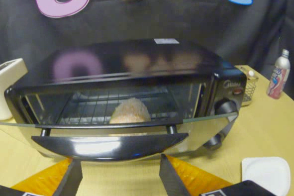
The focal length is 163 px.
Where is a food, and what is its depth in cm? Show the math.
Pixel: (129, 112)
Endpoints: (113, 111), (147, 109)
Apparent span = √((147 - 113)² + (111 - 109)²) = 34 px
Real span ≈ 4.7 cm
Distance = focal length · real span / apparent span = 163 · 4.7 / 34 = 22.5 cm
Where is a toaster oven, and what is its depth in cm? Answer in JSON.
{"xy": [124, 84], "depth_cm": 16.8}
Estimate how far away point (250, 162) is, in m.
0.212
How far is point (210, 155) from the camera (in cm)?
26.6
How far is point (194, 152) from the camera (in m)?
0.280
